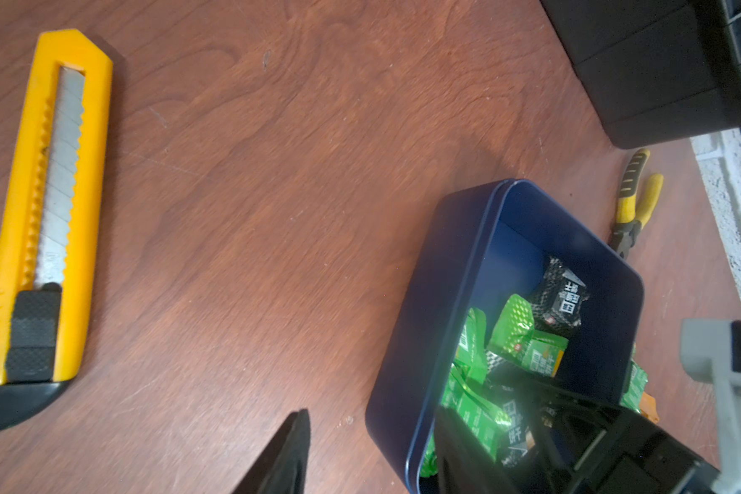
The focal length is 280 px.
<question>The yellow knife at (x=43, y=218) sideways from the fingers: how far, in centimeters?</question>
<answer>Left 13.8cm</answer>
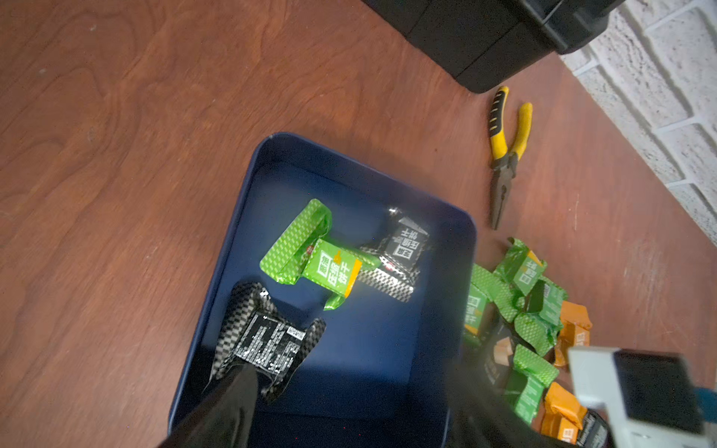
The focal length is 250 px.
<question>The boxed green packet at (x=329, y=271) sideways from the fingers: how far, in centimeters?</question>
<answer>Left 1.9cm</answer>
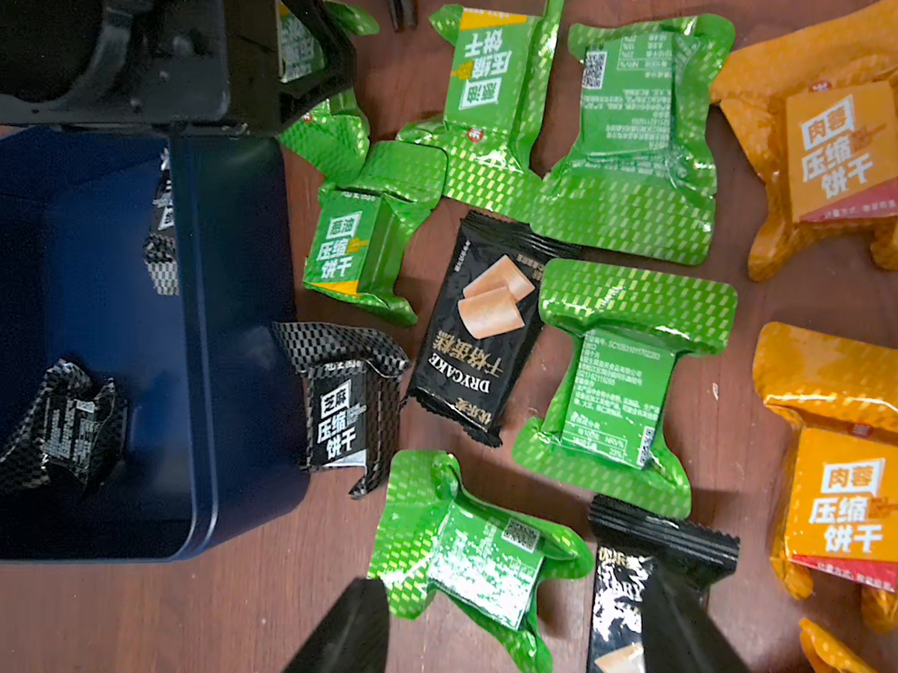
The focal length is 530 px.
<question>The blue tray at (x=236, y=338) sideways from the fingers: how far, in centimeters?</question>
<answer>Left 12.3cm</answer>
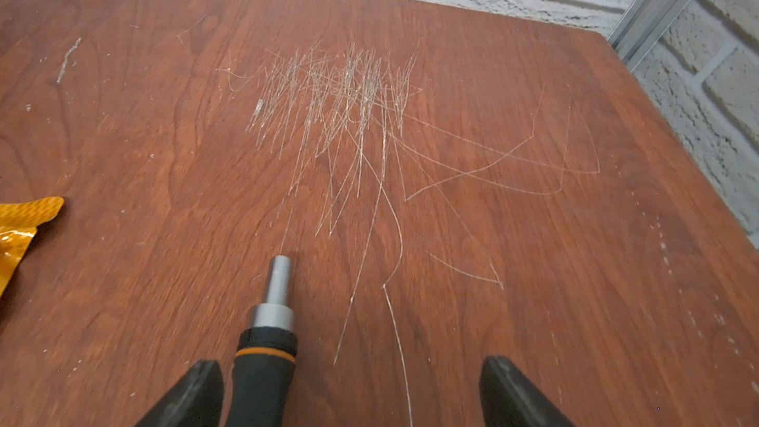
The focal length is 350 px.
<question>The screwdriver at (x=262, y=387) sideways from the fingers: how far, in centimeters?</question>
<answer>Left 3.3cm</answer>
